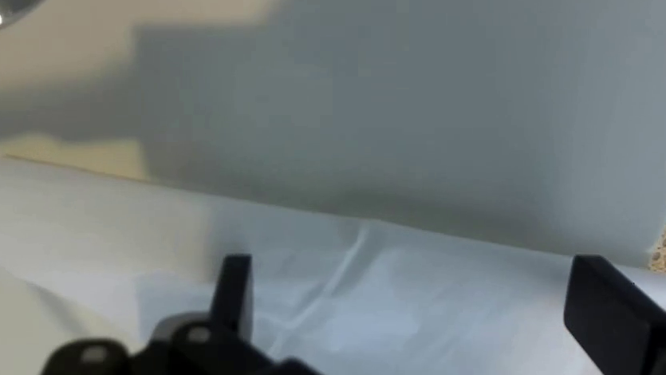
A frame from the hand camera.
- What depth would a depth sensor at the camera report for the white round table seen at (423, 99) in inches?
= 6.5
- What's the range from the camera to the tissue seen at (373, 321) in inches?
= 6.6
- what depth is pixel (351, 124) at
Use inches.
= 6.5
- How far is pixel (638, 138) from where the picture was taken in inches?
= 6.7
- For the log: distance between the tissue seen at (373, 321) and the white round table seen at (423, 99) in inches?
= 2.5
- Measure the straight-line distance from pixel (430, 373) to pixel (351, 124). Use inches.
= 3.1
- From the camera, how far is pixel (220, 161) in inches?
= 6.6
